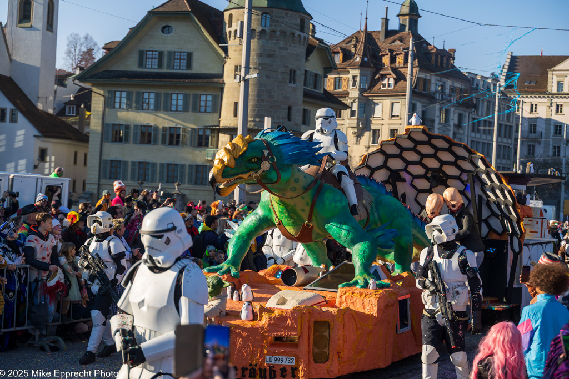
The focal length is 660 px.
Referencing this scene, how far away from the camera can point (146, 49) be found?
39000 millimetres

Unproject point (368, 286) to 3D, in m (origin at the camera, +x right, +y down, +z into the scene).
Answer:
(0.96, 1.11, 7.47)

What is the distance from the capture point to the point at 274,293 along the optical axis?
7.98 metres

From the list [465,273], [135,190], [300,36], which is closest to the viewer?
[465,273]

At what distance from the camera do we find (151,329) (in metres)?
4.36

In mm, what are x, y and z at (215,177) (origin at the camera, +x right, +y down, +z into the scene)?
(-741, -132, 7094)

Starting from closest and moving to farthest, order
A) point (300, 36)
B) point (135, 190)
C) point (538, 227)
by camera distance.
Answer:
point (538, 227) < point (135, 190) < point (300, 36)

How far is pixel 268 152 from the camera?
747 centimetres

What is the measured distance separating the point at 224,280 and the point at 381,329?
1916 mm

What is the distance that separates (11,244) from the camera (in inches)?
334

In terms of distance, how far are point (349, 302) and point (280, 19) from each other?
1221 inches

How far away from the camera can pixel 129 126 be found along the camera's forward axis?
3944cm

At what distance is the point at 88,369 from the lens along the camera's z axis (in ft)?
24.2

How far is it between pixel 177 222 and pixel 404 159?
24.2ft

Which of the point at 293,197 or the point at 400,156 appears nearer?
the point at 293,197

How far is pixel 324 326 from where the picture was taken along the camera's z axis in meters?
6.70

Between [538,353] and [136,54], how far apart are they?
1458 inches

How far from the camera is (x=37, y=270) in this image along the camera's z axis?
8367 millimetres

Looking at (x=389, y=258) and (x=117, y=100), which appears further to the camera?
(x=117, y=100)

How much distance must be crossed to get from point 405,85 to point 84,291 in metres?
48.7

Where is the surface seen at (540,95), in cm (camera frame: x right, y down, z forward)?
(2399, -878, 6147)

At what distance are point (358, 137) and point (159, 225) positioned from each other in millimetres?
54887

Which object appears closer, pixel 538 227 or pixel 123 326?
pixel 123 326
